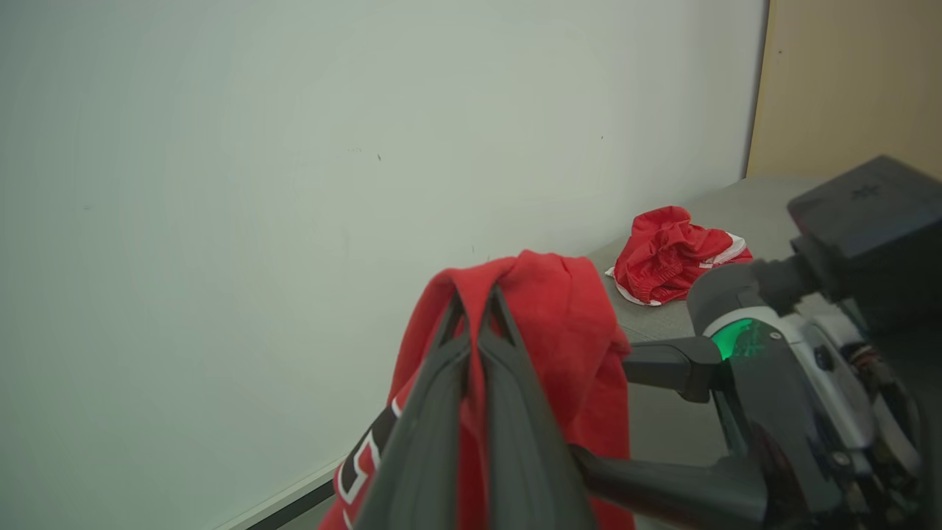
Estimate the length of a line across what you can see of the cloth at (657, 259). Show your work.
Real span ~ 17.7 cm
Endpoints: (616, 283), (710, 229)
Apparent span = sqrt((710 - 616)**2 + (283 - 229)**2) = 108 px
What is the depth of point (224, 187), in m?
0.464
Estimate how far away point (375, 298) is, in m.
0.633
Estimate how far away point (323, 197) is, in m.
0.538
